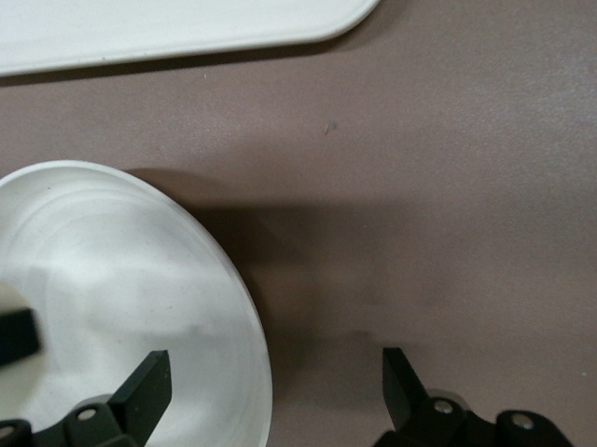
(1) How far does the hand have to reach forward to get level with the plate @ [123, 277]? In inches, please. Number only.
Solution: 1.3
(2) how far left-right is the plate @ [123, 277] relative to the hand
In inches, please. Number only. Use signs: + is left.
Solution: +3.3
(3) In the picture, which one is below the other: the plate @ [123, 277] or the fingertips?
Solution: the fingertips
